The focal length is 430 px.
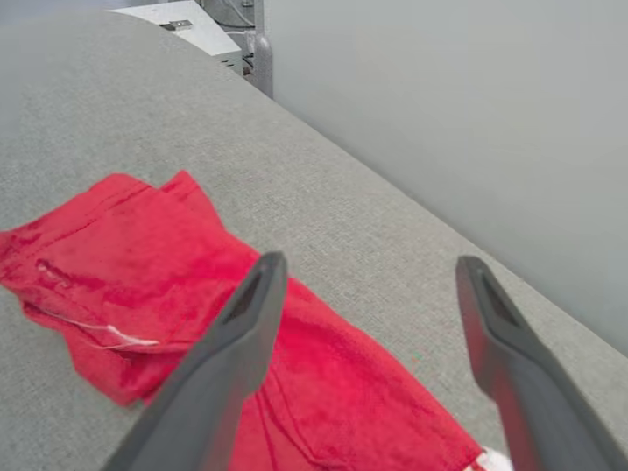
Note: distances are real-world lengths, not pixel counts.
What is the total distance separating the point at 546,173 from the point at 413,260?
0.24m

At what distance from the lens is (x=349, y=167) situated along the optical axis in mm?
371

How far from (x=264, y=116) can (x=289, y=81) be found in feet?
1.24

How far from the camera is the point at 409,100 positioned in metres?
0.55

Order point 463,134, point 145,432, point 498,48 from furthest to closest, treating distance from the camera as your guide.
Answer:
point 463,134 → point 498,48 → point 145,432

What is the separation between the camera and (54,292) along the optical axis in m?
0.21

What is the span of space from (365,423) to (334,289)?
9.1cm

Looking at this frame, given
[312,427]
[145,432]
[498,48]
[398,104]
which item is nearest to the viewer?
[145,432]

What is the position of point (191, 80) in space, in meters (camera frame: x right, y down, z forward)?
(-0.119, -0.153, 0.434)

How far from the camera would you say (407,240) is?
31.4 cm

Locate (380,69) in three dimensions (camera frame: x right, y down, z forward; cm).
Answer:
(9.0, -22.1, 56.4)

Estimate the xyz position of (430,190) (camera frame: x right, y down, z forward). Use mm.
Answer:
(165, -63, 594)

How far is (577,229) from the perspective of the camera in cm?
43.8

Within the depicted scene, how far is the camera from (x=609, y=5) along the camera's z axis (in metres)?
0.32

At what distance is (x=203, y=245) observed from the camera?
0.25m

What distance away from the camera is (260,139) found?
14.74 inches

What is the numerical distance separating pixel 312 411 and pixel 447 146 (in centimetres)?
42.1

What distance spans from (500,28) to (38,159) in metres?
0.42

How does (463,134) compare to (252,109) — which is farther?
(463,134)

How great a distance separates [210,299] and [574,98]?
37.0cm

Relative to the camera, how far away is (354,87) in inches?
24.44

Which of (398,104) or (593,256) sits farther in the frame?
(398,104)

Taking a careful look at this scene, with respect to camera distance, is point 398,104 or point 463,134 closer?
point 463,134
